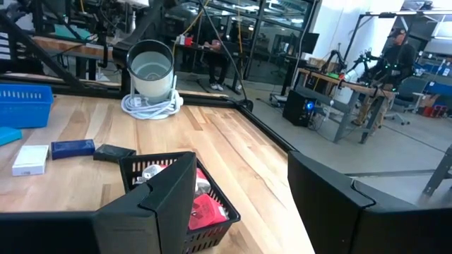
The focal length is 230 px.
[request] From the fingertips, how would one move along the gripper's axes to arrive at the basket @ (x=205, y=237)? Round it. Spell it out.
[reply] Left by three centimetres, then down by fifteen centimetres, then forward by ten centimetres
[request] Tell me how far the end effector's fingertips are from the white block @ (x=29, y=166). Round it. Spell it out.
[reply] Thirty-six centimetres
